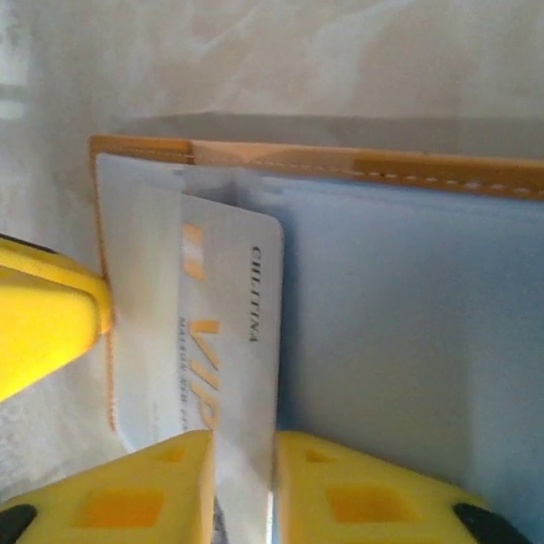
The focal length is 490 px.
**Question:** Ignoring left-right and up-down, how far ahead of the fingers along the gripper's axis is the grey-white card at x=232, y=329?
**Answer:** 0.6 inches in the pointing direction.

**Question:** gripper axis vs the grey-white card at x=232, y=329: inside 0.3 inches? Return a boolean.
**Answer:** false

